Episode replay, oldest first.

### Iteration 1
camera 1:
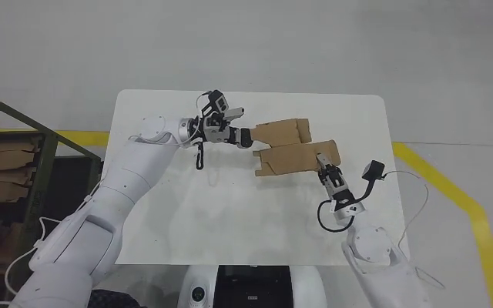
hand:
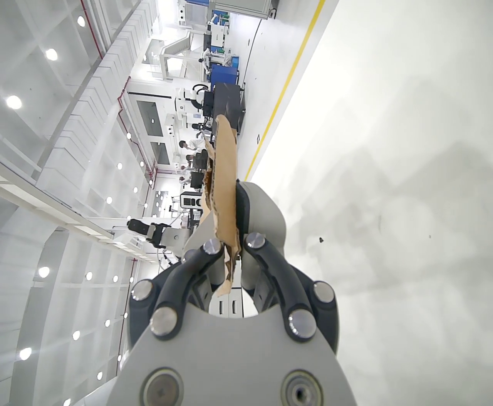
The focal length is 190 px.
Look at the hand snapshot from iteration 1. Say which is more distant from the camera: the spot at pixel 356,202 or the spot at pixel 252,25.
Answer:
That would be the spot at pixel 252,25.
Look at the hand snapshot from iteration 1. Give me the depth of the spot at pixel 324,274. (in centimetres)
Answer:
It's 26.4cm away.

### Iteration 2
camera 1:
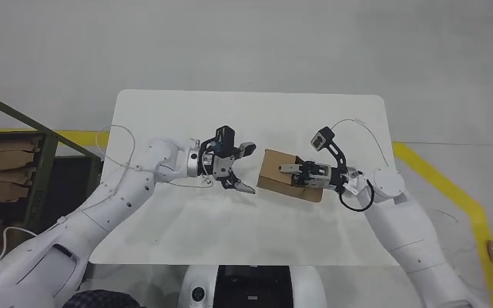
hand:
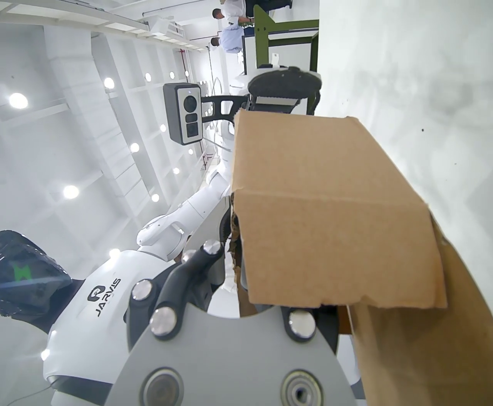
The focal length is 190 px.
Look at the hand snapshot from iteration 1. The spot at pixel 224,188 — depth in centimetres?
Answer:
That's 10.7cm.
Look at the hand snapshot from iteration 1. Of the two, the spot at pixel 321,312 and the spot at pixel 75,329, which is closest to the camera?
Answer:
Should be the spot at pixel 321,312.
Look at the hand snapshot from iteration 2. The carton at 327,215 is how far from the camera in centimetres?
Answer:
That's 6.2cm.
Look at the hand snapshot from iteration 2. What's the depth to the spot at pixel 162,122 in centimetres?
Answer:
About 535.5cm from the camera.
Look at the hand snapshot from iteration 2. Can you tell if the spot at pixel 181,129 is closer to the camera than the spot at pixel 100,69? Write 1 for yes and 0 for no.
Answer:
1
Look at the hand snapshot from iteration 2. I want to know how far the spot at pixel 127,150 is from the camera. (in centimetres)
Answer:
446.0cm, roughly.
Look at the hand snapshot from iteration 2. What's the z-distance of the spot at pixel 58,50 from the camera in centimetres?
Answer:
Maybe 297.0cm.
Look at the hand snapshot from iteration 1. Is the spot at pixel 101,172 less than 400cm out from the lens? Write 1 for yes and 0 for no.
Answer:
0
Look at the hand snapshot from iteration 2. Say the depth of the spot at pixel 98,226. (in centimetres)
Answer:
I'd say 408.4cm.
